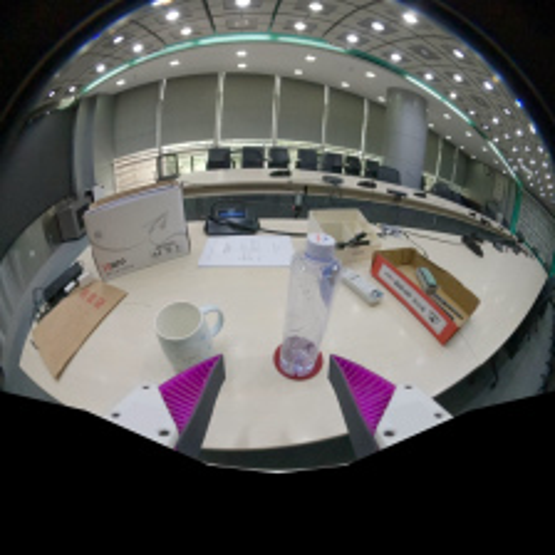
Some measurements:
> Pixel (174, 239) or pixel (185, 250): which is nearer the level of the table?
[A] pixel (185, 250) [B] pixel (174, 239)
A
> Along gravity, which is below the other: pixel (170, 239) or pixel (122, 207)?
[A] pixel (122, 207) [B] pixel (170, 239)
B
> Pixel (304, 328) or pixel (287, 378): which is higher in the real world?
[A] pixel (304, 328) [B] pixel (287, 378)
A
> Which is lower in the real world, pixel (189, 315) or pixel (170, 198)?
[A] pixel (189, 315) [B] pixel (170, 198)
A
